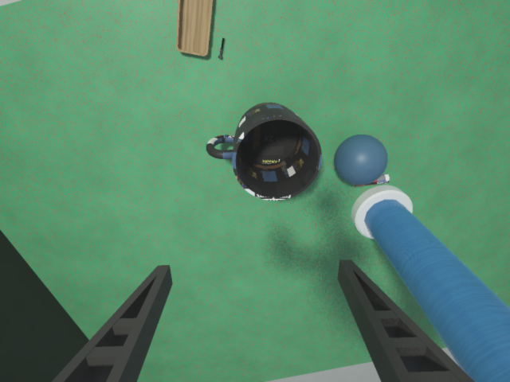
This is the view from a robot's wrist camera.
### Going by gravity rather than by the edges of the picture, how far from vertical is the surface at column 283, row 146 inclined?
Approx. 90°

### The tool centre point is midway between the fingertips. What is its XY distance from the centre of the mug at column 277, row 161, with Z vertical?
Approx. 1.7 inches

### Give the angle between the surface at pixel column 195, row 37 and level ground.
Approx. 0°

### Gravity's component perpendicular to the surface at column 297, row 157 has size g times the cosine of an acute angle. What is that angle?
Approx. 87°

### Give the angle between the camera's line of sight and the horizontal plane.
Approx. 62°

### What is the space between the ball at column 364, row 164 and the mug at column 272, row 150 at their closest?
Approx. 1.7 inches

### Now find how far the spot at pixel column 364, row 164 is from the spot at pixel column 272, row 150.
Approx. 4.7 inches

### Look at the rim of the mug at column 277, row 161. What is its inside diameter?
Approx. 3.5 inches

